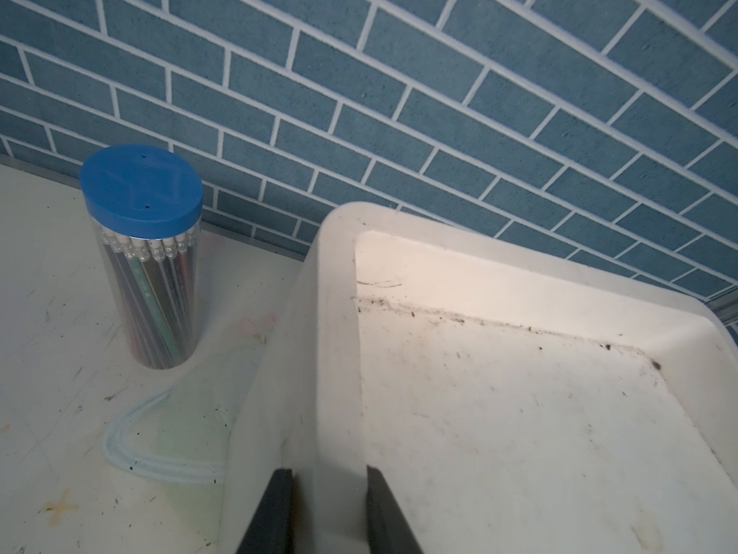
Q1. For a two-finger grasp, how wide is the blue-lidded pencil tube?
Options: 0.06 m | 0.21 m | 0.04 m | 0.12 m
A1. 0.06 m

